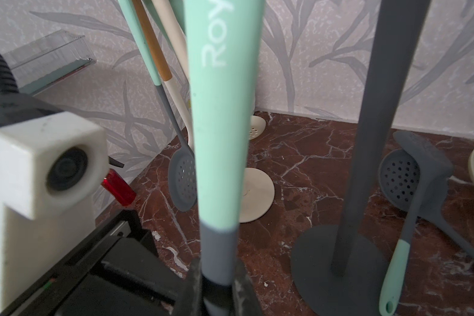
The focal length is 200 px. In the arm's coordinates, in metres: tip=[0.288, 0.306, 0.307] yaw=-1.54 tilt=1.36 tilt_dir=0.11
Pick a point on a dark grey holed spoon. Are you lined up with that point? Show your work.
Dark grey holed spoon: at (399, 184)
Where the gripper would land if it went straight down: below the image
Gap right in the image ≈ 0.237 m
Gap up in the image ≈ 0.192 m
Image right, in the arm's axes = (cos(yaw), sin(yaw)) = (cos(-1.54), sin(-1.54)) = (0.031, -1.000)
Image up, in the arm's axes = (-sin(yaw), cos(yaw)) = (1.000, 0.031)
Move = gap right × image right + gap up × image up = 0.237 × (0.031, -1.000) + 0.192 × (1.000, 0.031) = (0.199, -0.231) m
Goal = tip + move = (0.288, 0.306) + (0.199, -0.231) = (0.487, 0.075) m
Distance to move = √(0.199² + (-0.231)²) = 0.305 m
Lined up (within 0.02 m)? 0.305 ≥ 0.02, so no
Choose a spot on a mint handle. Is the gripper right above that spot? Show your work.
Mint handle: at (220, 124)
Where the gripper would land if it went straight down: below the image
Gap right in the image ≈ 0.025 m
Gap up in the image ≈ 0.000 m
Image right, in the arm's axes = (cos(yaw), sin(yaw)) = (cos(-1.54), sin(-1.54)) = (0.031, -1.000)
Image up, in the arm's axes = (-sin(yaw), cos(yaw)) = (1.000, 0.031)
Move = gap right × image right + gap up × image up = 0.025 × (0.031, -1.000) + 0.000 × (1.000, 0.031) = (0.001, -0.025) m
Goal = tip + move = (0.288, 0.306) + (0.001, -0.025) = (0.289, 0.281) m
Distance to move = √(0.001² + (-0.025)²) = 0.025 m
Lined up (within 0.02 m)? 0.025 ≥ 0.02, so no
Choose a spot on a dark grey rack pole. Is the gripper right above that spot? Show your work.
Dark grey rack pole: at (378, 108)
Where the gripper would land if it went straight down: below the image
Gap right in the image ≈ 0.109 m
Gap up in the image ≈ 0.076 m
Image right, in the arm's axes = (cos(yaw), sin(yaw)) = (cos(-1.54), sin(-1.54)) = (0.031, -1.000)
Image up, in the arm's axes = (-sin(yaw), cos(yaw)) = (1.000, 0.031)
Move = gap right × image right + gap up × image up = 0.109 × (0.031, -1.000) + 0.076 × (1.000, 0.031) = (0.079, -0.107) m
Goal = tip + move = (0.288, 0.306) + (0.079, -0.107) = (0.367, 0.199) m
Distance to move = √(0.079² + (-0.107)²) = 0.133 m
Lined up (within 0.02 m)? 0.133 ≥ 0.02, so no
